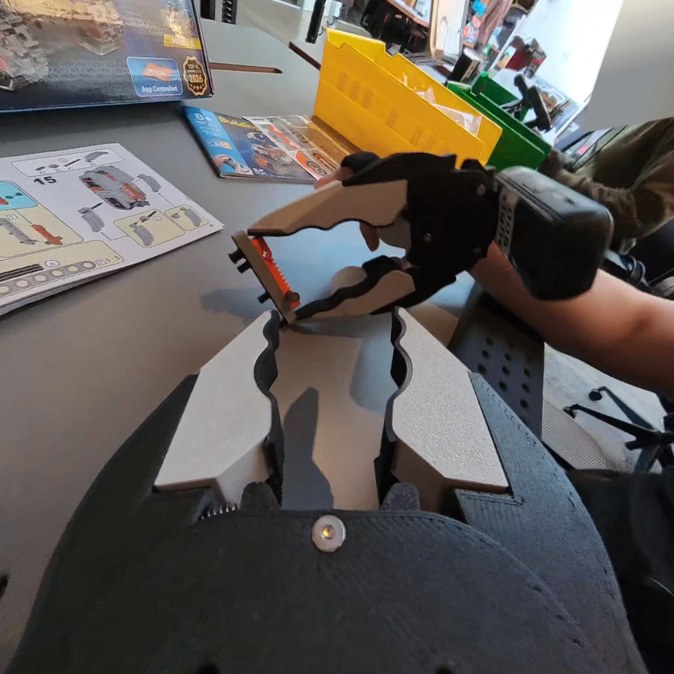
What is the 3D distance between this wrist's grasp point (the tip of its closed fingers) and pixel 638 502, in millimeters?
288

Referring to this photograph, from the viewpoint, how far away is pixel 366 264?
234 mm

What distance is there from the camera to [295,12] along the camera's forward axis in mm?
4023

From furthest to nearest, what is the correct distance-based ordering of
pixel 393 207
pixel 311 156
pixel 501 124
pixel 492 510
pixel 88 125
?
pixel 501 124 > pixel 311 156 > pixel 88 125 > pixel 393 207 > pixel 492 510

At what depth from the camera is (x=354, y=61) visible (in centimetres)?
40.3

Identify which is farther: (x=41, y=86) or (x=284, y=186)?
(x=284, y=186)

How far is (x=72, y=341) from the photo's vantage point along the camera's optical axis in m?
0.158

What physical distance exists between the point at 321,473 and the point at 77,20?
1.228 feet

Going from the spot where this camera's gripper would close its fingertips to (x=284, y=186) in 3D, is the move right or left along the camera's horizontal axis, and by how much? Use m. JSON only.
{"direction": "left", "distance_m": 0.060}

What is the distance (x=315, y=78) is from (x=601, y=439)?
6.401 feet

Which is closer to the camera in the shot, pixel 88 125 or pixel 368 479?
pixel 368 479

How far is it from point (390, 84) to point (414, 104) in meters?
0.044

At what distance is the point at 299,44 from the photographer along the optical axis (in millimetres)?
719

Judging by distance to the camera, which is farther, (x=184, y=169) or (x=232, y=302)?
(x=184, y=169)

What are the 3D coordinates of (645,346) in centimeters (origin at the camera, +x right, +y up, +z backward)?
(30.9, -1.0, -28.3)

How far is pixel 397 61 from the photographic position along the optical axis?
20.97 inches

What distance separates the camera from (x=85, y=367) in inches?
6.04

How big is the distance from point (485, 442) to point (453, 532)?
27mm

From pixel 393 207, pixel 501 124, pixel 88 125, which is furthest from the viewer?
pixel 501 124

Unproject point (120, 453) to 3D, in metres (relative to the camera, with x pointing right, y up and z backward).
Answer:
(-0.052, -0.028, -0.068)

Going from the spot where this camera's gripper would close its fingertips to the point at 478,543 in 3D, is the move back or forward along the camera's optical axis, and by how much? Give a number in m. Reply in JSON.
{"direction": "back", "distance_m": 0.104}

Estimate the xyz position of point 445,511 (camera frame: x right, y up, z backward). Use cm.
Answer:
(2.4, -3.9, -6.3)

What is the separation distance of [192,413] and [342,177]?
0.178 m

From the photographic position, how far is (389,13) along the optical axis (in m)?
3.291

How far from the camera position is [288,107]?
45.6 centimetres

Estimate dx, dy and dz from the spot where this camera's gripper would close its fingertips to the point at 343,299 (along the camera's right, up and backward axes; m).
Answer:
(0.005, 0.013, -0.056)

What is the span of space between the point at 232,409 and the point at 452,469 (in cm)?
5.9
